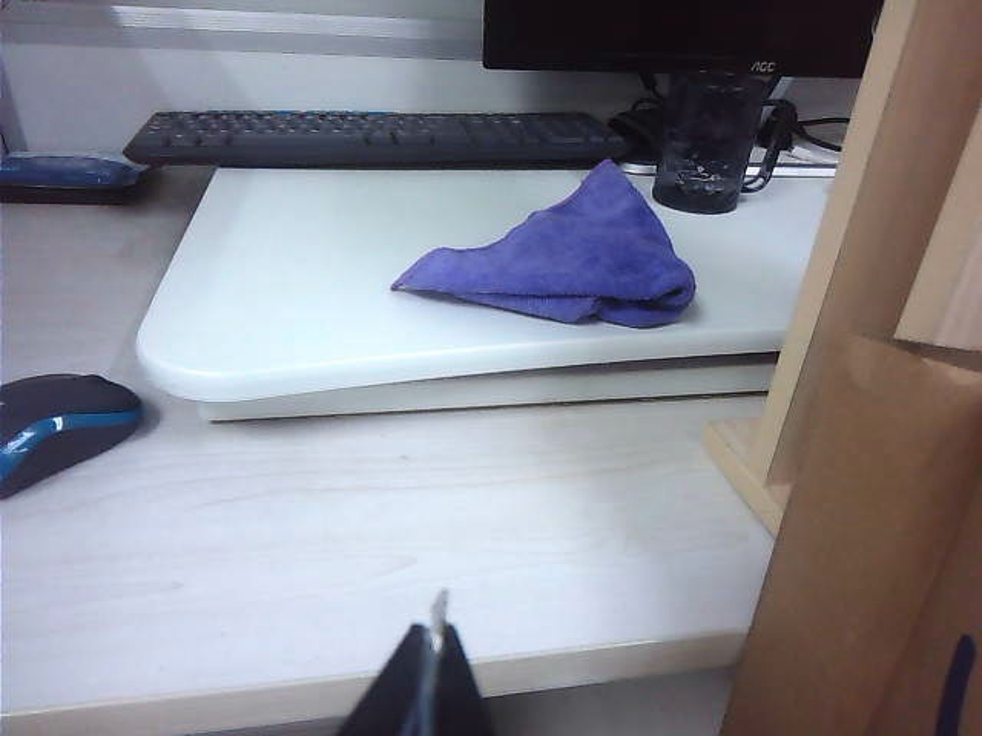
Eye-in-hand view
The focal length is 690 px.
The purple cloth at pixel (x=588, y=256) lies, in relation to the keyboard at pixel (x=220, y=137), on the right side of it in the image.
To place the keyboard at pixel (x=220, y=137) at the monitor at pixel (x=752, y=37), the robot would have to move it horizontally to the right in the image.
If the robot picked up the keyboard at pixel (x=220, y=137), it would carry it to the dark cup at pixel (x=714, y=108) by moving it to the right in the frame.
Sliding the mouse at pixel (x=59, y=417) over to the keyboard at pixel (x=220, y=137) would move it in the image in this vertical direction: up.
The horizontal direction the monitor at pixel (x=752, y=37) must move in the image to reach the white platform at pixel (x=273, y=305) is left.
For the dark cup at pixel (x=714, y=108) to get to the mouse at pixel (x=59, y=417), it must be dragged across the image to the left.
In this shot, the vertical image direction of the purple cloth at pixel (x=588, y=256) with respect to the mouse at pixel (x=59, y=417) is up.
In image terms, the vertical direction the dark cup at pixel (x=714, y=108) must move to reach the purple cloth at pixel (x=588, y=256) is down.
